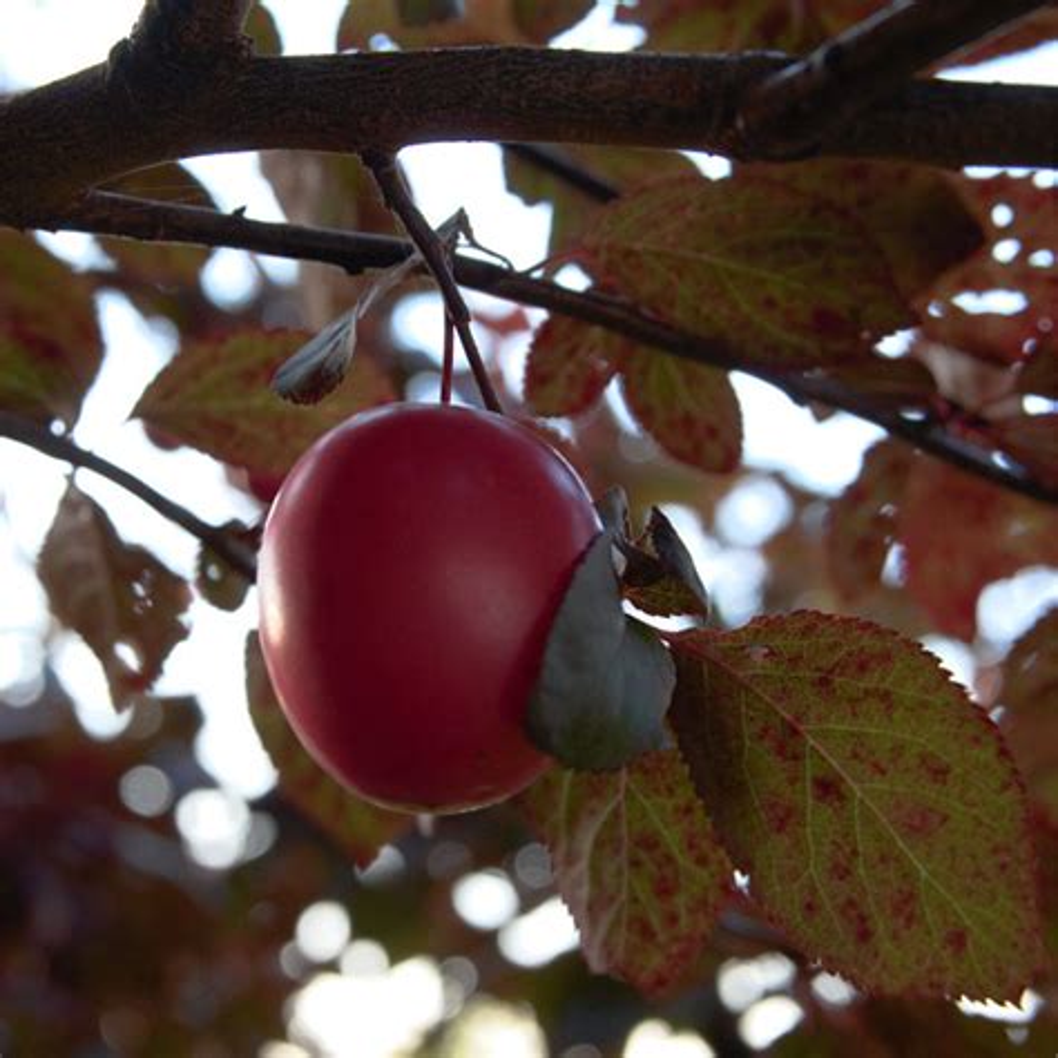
Question: Depth-wise, which is further back, the ripe fruit on branch or the point at (x=791, y=268)?
Answer: the point at (x=791, y=268)

Question: How far is the thin twig at (x=434, y=264) from me, looking through this camera?
Answer: 243 millimetres

Question: How far is the green leaf at (x=864, y=804) from where the picture was taken?
Answer: 253 millimetres

Question: Distance of the point at (x=434, y=576) from the lens?
Answer: 227 millimetres

Question: Depth of the point at (x=467, y=733) from the viewer?
Answer: 229 millimetres

Question: Not the pixel distance, the real one: how far is the ripe fruit on branch at (x=420, y=601) from the thin twig at (x=434, y=264)?
Answer: 38 millimetres

